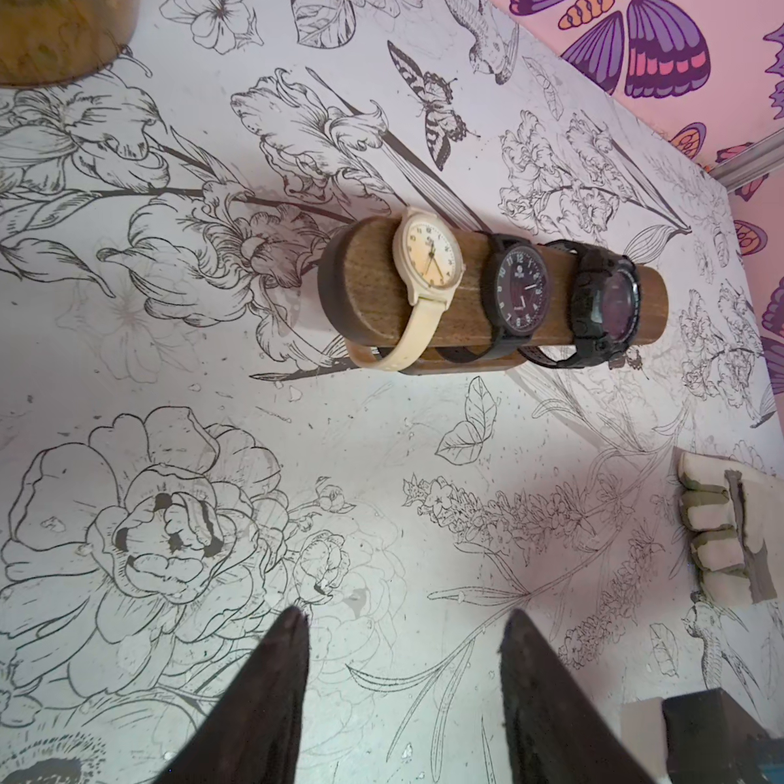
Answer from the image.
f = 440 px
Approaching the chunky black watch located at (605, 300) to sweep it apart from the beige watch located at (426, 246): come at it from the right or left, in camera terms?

left

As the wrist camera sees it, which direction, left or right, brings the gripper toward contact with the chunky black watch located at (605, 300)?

right

